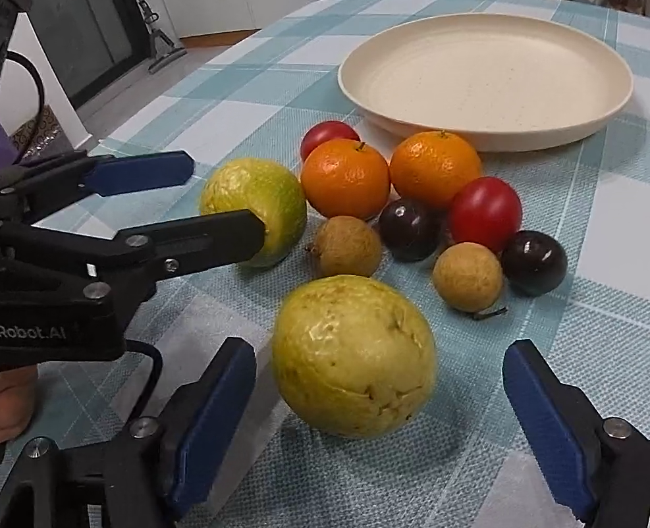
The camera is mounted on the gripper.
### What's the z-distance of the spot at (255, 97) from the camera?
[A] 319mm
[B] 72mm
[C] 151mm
[A] 319mm

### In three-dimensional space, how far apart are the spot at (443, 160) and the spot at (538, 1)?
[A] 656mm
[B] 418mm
[B] 418mm

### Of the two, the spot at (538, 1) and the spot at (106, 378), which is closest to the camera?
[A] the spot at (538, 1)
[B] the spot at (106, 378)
[B] the spot at (106, 378)

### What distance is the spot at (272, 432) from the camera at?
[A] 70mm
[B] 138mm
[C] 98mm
[B] 138mm

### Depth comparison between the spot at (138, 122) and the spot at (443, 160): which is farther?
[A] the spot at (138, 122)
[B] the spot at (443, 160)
[A] the spot at (138, 122)

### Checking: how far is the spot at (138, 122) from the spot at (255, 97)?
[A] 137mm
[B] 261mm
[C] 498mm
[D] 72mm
[A] 137mm

